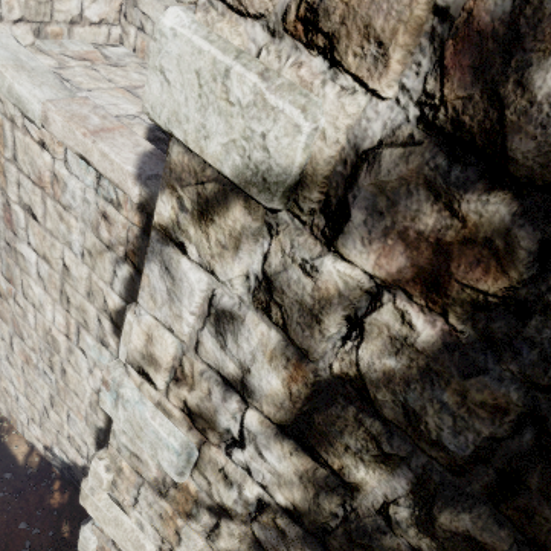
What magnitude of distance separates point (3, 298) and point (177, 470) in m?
4.75

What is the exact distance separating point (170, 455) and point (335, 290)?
4.74 feet

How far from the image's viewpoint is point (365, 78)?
1334mm

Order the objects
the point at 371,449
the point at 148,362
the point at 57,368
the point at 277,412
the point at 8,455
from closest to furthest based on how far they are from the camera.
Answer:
the point at 371,449 < the point at 277,412 < the point at 148,362 < the point at 57,368 < the point at 8,455

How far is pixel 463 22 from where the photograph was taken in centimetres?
118

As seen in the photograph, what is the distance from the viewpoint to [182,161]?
178 centimetres

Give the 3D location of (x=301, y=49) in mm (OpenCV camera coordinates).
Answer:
(63, -581, 1409)

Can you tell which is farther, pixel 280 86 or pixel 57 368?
pixel 57 368

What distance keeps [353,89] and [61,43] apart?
23.2 ft

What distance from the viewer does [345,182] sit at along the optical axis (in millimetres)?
1449

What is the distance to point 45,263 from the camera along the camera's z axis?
517cm

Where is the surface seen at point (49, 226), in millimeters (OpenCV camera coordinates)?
(-2243, -455, 4858)

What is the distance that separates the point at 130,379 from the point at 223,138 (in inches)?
58.1

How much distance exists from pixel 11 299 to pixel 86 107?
288 centimetres

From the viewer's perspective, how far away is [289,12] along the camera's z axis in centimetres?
140

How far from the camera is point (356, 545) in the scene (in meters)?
1.91

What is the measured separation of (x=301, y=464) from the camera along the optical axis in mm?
1943

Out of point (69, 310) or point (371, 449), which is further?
point (69, 310)

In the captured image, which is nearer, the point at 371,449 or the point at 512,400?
the point at 512,400

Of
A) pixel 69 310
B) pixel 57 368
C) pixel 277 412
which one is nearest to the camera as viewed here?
pixel 277 412

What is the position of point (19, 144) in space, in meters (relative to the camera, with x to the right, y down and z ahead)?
(-2.39, -1.18, 4.66)

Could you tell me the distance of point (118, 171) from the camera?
3.96 metres

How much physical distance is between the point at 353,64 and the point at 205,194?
26.1 inches
